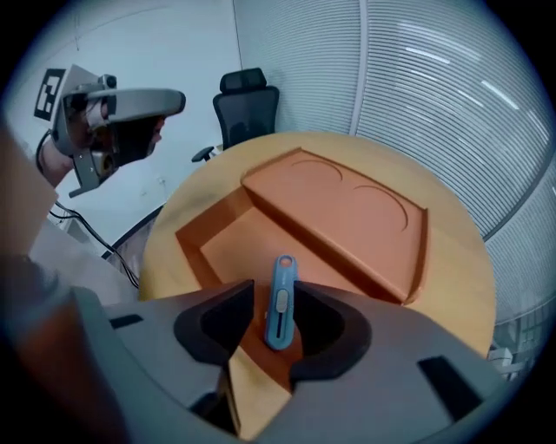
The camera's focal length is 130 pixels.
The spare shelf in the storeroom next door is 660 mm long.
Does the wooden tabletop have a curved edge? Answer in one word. Yes
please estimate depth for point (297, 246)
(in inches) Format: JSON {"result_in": 6.8}
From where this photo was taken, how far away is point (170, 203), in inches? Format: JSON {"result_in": 10.9}
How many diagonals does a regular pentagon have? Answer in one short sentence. A regular pentagon has five diagonals.
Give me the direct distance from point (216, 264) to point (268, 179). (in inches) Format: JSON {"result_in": 5.7}
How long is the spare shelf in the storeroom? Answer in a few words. 660 mm
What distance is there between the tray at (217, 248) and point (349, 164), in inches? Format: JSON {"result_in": 16.4}
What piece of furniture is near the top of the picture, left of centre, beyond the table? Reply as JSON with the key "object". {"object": "office chair"}
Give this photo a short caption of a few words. Blue tool between gripper jaws
